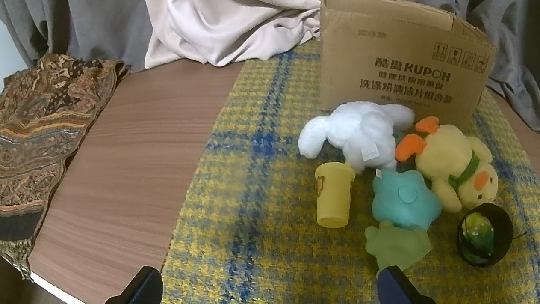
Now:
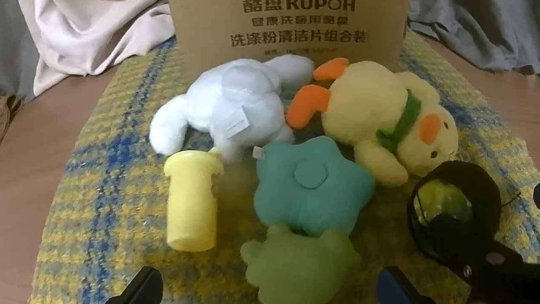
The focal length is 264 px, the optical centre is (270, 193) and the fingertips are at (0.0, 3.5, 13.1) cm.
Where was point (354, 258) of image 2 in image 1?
[429, 249]
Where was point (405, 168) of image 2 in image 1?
[461, 202]
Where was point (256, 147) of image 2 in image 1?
[378, 170]
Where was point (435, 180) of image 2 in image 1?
[477, 212]
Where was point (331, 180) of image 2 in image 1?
[418, 201]
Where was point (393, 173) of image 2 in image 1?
[453, 204]
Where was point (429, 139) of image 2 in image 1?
[478, 187]
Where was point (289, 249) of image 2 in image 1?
[398, 235]
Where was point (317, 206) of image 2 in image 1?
[409, 214]
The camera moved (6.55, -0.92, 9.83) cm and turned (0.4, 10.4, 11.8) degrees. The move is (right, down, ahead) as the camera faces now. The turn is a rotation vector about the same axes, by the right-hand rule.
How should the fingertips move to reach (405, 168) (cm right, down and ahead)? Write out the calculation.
Same point in image 1: (461, 202)
Lens distortion: too large to triangulate
Estimated depth ≈ 17.6 cm
Right of the camera ≈ 10.0 cm
Down from the camera ≈ -1.9 cm
From the fingertips = (right, down, depth) − fingertips = (10.0, -1.9, 17.6) − (0.0, 3.5, 13.1) = (10.0, -5.4, 4.5) cm
Between the fingers? no
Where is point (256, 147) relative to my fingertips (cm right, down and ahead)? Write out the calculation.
Same point in image 1: (378, 170)
Lens distortion: too large to triangulate
Estimated depth ≈ 17.2 cm
Right of the camera = (x − centre x) × depth ÷ focal length = (256 − 270) × 17.2 ÷ 264 = -0.9 cm
Down from the camera = (y − centre y) × depth ÷ focal length = (147 − 193) × 17.2 ÷ 264 = -3.0 cm
From the fingertips = (right, down, depth) − fingertips = (-0.9, -3.0, 17.2) − (0.0, 3.5, 13.1) = (-0.9, -6.5, 4.1) cm
Between the fingers? no
